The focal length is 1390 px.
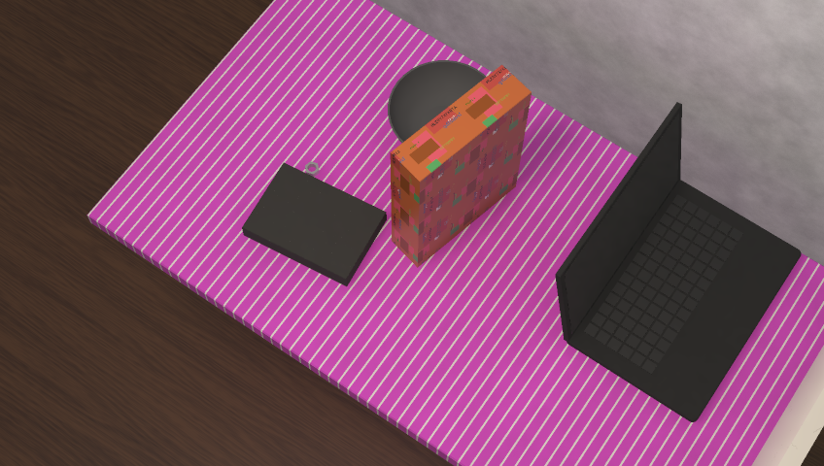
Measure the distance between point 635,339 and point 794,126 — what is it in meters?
0.40

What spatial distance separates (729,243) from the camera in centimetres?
202.1

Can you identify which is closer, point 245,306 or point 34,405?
point 245,306

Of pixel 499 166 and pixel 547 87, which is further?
pixel 547 87

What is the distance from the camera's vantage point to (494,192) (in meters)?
2.02

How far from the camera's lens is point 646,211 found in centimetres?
199.0

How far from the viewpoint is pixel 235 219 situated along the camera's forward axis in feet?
6.71

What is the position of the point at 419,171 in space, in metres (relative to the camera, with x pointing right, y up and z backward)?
(0.009, 0.078, -1.766)

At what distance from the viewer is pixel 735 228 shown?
6.661 feet

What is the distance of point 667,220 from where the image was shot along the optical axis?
2.04 meters

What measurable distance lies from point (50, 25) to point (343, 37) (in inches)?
42.29

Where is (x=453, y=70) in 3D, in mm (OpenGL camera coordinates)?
(63, 247, -2108)

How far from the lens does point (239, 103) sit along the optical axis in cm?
212.7

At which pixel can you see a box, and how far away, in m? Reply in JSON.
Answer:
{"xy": [458, 165], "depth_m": 1.819}

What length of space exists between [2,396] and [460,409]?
3.677 ft

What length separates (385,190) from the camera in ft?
6.78

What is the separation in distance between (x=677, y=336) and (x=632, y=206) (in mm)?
201

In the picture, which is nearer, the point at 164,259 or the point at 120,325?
the point at 164,259
